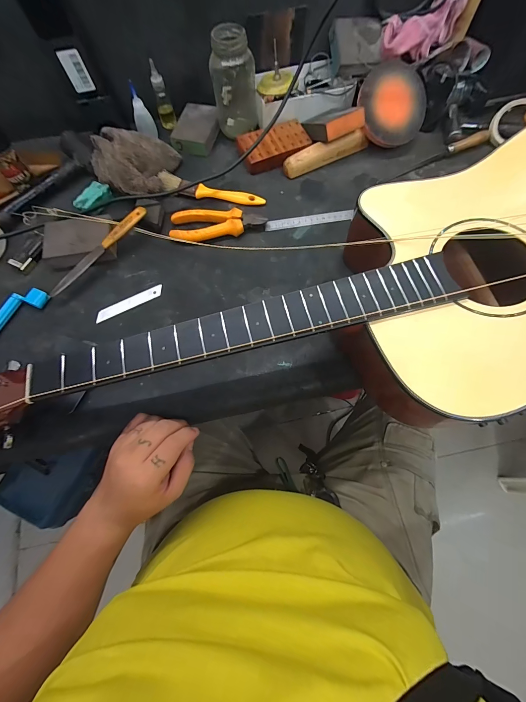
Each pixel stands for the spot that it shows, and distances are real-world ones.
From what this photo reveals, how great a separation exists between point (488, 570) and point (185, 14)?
156.1 centimetres

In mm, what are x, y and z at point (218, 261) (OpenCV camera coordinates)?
(-69, -139, 444)

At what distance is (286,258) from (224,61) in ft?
1.039

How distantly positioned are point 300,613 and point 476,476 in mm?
1164

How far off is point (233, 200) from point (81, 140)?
287 millimetres

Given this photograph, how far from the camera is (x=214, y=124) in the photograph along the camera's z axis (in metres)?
0.515

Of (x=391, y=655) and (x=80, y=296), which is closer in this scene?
(x=391, y=655)

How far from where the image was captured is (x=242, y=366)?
385mm

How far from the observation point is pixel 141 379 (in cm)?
38.4

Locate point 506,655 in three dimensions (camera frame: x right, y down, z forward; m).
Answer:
(0.720, 0.900, 0.843)

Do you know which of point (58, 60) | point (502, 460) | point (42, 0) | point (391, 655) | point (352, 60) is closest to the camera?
point (391, 655)

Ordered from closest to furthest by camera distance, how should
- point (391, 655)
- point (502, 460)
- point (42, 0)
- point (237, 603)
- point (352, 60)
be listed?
point (391, 655) < point (237, 603) < point (42, 0) < point (352, 60) < point (502, 460)

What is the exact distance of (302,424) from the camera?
108.7 cm

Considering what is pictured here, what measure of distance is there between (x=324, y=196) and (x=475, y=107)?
1.127 feet

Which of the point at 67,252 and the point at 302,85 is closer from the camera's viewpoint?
the point at 67,252

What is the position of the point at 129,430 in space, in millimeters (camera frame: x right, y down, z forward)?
(-160, 95, 341)

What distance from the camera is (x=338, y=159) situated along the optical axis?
507 millimetres

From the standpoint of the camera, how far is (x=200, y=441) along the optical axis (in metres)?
0.516

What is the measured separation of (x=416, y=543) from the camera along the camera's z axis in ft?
1.424

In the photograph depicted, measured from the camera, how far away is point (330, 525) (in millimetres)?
350

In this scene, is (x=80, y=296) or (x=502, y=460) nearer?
(x=80, y=296)

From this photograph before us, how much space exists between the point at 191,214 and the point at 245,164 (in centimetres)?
13.6

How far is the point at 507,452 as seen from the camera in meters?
1.026
